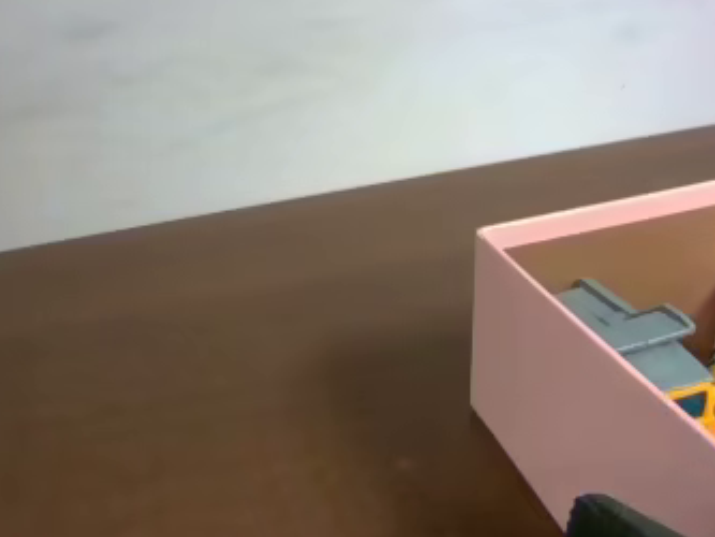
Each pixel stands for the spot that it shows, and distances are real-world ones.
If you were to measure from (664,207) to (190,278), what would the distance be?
0.316 metres

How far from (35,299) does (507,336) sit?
1.175 feet

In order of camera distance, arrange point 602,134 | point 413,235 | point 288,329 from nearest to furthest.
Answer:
point 288,329
point 413,235
point 602,134

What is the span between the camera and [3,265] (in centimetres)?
55.7

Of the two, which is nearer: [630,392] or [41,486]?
[630,392]

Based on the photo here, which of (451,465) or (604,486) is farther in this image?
(451,465)

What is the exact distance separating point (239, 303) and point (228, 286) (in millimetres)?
25

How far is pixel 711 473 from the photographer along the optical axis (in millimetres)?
215

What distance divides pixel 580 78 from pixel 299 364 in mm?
401

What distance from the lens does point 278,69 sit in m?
0.581

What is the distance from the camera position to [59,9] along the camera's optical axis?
514 mm

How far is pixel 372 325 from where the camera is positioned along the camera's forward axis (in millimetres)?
445

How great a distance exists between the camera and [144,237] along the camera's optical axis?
1.914 ft

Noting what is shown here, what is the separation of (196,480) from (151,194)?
33.1 cm

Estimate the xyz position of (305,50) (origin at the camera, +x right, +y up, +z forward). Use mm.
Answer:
(-44, 179, 580)

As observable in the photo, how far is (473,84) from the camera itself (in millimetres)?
633

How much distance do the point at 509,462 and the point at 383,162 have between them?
1.183 feet

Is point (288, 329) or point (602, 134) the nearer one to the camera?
point (288, 329)

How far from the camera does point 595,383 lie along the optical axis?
261mm

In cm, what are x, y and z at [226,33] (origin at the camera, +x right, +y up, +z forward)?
(-10.6, 18.9, 55.7)

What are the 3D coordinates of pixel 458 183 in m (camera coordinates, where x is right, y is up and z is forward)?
(0.085, 0.074, 0.634)

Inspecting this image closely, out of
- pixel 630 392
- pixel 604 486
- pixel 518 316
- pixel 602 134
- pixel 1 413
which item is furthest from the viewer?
pixel 602 134

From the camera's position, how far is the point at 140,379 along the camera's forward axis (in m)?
0.407
